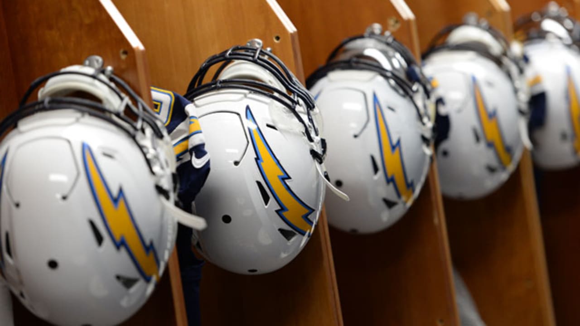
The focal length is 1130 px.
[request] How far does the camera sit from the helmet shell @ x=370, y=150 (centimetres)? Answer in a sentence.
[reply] The helmet shell @ x=370, y=150 has a depth from the camera of 177 centimetres.
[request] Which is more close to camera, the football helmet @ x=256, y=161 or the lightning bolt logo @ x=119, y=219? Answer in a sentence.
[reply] Between the football helmet @ x=256, y=161 and the lightning bolt logo @ x=119, y=219, the one more in the foreground is the lightning bolt logo.
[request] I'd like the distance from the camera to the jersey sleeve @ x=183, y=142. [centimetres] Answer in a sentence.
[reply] The camera is separated from the jersey sleeve @ x=183, y=142 by 149 centimetres.
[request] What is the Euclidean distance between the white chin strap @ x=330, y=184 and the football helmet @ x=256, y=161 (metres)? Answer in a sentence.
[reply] The 3D distance between the white chin strap @ x=330, y=184 and the football helmet @ x=256, y=161 comes to 0.12 metres.
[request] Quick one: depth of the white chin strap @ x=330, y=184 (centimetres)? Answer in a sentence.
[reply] Relative to the camera, the white chin strap @ x=330, y=184 sits at a depth of 157 centimetres.
